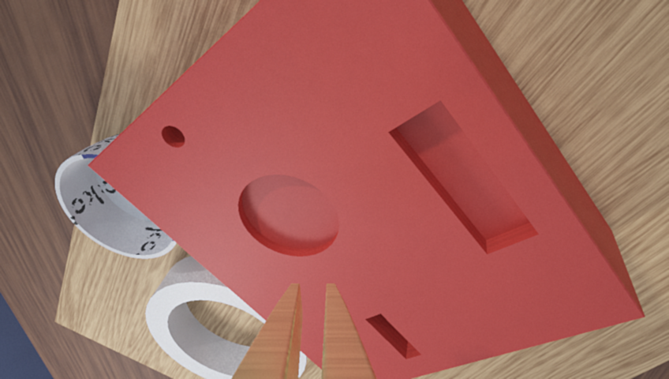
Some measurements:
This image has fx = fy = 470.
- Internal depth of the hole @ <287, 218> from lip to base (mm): 5mm
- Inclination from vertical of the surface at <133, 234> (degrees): 9 deg
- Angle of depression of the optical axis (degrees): 52 deg
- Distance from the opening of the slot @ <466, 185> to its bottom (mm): 8mm
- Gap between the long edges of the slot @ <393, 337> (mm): 9mm
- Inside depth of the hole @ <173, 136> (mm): 8mm
